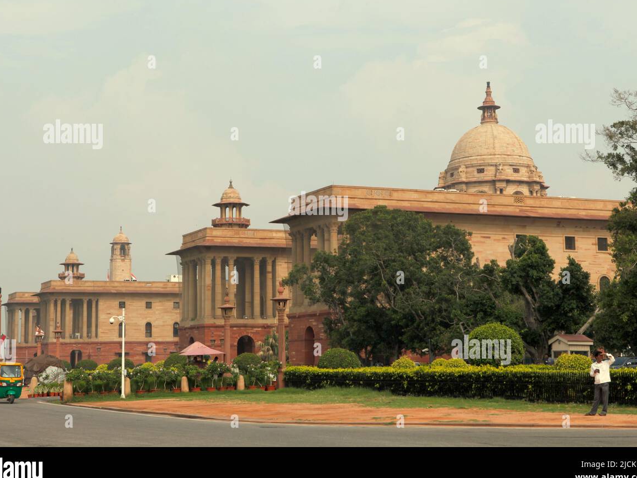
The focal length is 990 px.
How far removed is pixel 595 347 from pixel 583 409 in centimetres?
2110

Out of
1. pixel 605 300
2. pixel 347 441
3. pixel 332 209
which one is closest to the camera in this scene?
pixel 347 441

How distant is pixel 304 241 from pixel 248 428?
54351mm

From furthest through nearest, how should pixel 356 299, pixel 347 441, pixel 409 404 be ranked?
pixel 356 299, pixel 409 404, pixel 347 441

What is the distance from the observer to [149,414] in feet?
105

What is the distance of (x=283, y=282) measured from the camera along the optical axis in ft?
188

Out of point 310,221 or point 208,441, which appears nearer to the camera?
point 208,441

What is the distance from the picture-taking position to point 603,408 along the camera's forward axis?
25.8m

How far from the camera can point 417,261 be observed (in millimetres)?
55387

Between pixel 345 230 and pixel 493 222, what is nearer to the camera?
pixel 345 230

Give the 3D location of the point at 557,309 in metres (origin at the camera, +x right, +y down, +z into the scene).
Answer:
(10.65, 3.15, 44.15)

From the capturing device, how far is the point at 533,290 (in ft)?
145

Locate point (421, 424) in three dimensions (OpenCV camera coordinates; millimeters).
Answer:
(2543, 4593, 24549)

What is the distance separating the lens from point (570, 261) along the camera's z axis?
150 feet

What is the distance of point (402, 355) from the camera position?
198ft

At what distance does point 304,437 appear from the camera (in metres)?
20.4

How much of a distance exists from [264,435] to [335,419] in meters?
6.01

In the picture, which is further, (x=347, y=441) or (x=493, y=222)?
(x=493, y=222)

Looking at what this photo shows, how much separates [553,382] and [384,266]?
24775 millimetres

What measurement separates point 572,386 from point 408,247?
85.1ft

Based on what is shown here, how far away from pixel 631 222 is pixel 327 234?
35.6m

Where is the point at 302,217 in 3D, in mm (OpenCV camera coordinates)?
(-1251, -1683, 77365)
